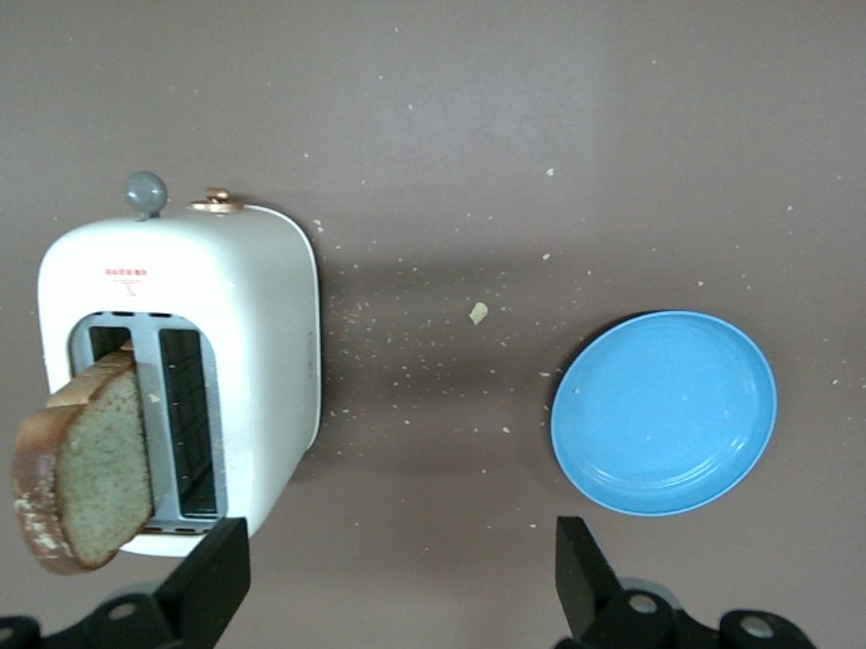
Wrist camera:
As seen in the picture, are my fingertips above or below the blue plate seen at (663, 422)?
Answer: The fingertips appear below the blue plate seen at (663, 422) in the picture.
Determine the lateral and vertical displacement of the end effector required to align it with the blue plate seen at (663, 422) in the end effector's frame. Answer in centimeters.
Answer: The gripper should go 22.0 centimeters to the right and 5.1 centimeters down.
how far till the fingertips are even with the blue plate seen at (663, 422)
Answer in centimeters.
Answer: Estimated 31.7 centimeters.
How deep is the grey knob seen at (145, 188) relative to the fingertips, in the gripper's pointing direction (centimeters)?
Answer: 14.7 centimeters along the approach axis.
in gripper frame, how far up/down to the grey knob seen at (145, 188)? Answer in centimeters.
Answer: The gripper's vertical error to the grey knob seen at (145, 188), expressed in its own frame, is 13.1 centimeters up.
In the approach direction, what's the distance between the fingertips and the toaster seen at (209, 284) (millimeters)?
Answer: It's 139 millimeters.
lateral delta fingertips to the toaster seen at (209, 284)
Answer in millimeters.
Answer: My estimate is 120 millimeters to the left.
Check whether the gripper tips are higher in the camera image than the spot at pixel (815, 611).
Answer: Yes.
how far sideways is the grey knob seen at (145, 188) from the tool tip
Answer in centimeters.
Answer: From here, 15.8 centimeters to the left.
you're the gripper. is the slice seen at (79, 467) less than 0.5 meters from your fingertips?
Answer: yes
